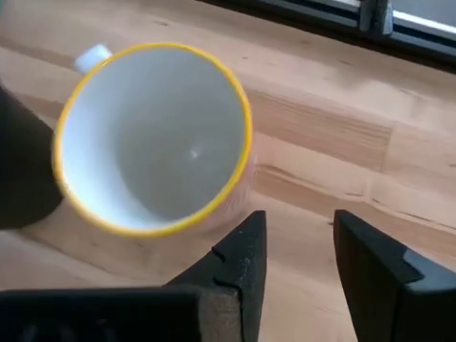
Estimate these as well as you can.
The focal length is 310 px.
How far off is the yellow-rimmed mug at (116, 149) from the hand's fingertips?
A. 15.0 inches B. 4.1 inches C. 7.9 inches
Answer:
B
What distance along the pointing axis separates the jaws from the handle?
A. 1.7 inches B. 2.7 inches C. 1.0 inches D. 0.6 inches
Answer:
B
Quick one: lateral offset from the jaws to the handle?
A. 3.9 inches to the right B. 3.9 inches to the left
Answer:
B
